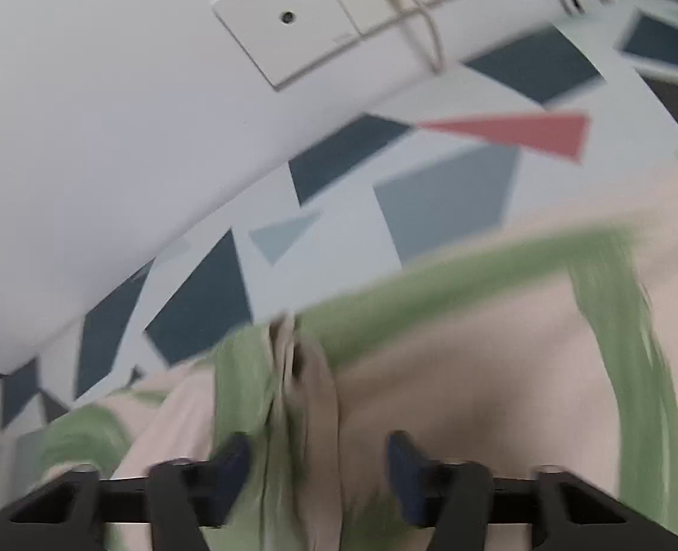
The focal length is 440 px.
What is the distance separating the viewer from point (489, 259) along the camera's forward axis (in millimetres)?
219

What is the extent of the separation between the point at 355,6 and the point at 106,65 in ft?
0.669

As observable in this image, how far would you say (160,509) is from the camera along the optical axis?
0.068m

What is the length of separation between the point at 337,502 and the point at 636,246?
18.2 centimetres

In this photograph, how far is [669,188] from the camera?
0.624ft

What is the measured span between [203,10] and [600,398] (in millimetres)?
357

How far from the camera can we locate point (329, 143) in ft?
1.212

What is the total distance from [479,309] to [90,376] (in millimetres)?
329

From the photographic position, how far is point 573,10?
0.340 m

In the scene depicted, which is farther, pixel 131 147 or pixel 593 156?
pixel 131 147

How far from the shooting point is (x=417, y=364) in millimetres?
200

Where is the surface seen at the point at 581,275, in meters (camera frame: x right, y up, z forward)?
(0.115, 0.003, 0.189)

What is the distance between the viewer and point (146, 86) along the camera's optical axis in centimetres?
31.6

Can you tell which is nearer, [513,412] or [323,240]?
[513,412]

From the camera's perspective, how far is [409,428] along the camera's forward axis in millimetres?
181

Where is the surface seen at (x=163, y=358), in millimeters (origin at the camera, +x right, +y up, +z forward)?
(-128, -59, 303)

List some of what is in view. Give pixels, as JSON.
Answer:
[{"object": "garment", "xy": [298, 397]}]

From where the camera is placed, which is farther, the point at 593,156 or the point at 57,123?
the point at 57,123
